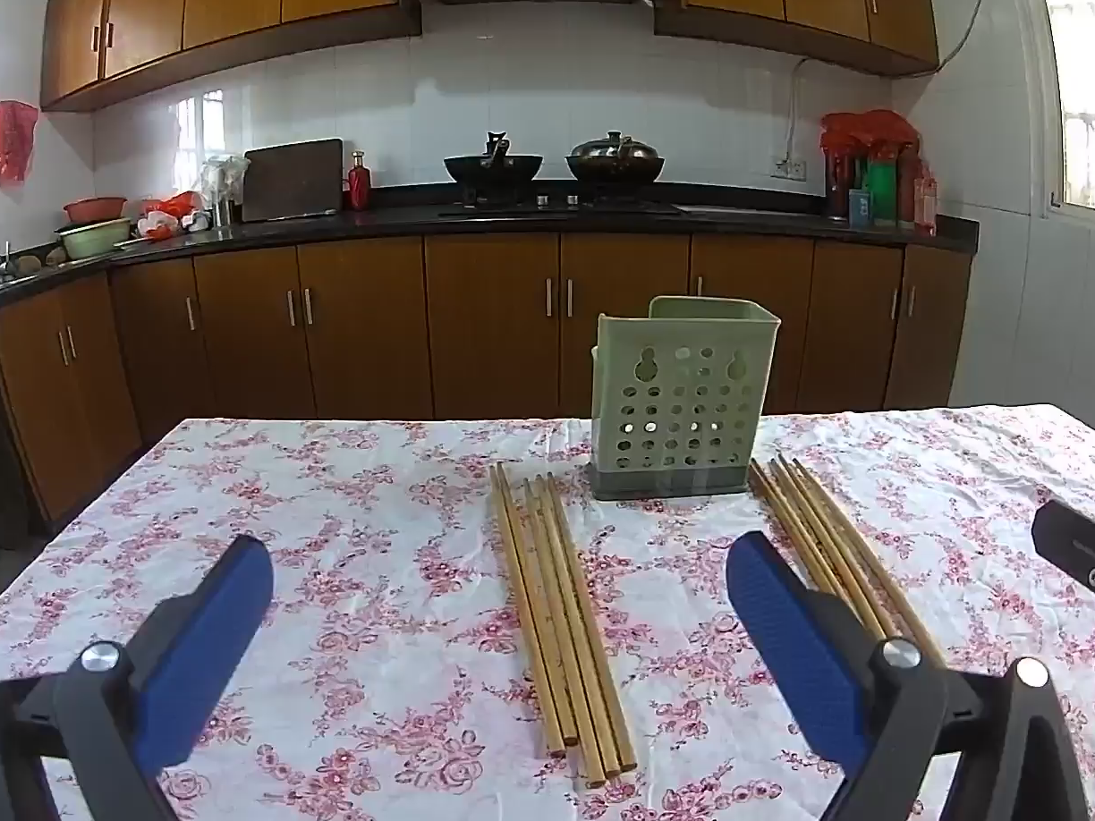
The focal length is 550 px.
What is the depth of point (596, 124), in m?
1.850
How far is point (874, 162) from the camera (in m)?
1.617
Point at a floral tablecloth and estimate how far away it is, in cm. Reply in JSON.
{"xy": [326, 519], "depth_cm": 38.6}
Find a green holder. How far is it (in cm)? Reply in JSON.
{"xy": [680, 407], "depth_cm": 38.1}
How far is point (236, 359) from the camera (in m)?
1.604
